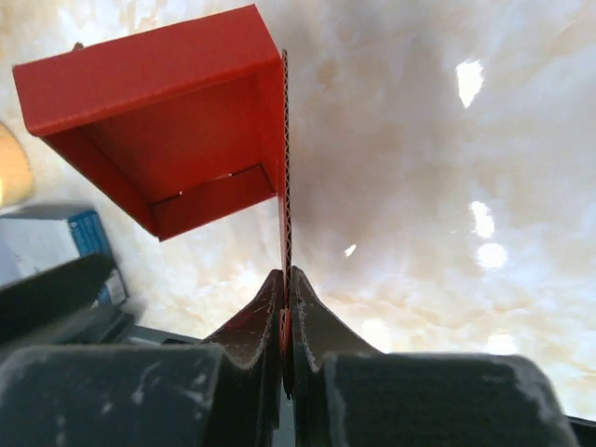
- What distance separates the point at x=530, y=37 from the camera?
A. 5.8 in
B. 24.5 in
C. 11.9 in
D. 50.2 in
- A. 5.8 in
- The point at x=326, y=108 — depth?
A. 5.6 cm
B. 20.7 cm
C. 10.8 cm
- B. 20.7 cm
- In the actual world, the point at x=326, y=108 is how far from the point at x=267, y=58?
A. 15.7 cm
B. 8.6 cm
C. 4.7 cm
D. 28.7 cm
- B. 8.6 cm
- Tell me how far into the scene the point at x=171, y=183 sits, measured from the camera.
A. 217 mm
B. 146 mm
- A. 217 mm
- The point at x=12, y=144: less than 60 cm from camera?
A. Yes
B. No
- A. Yes
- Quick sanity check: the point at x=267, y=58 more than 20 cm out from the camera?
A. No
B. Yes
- A. No
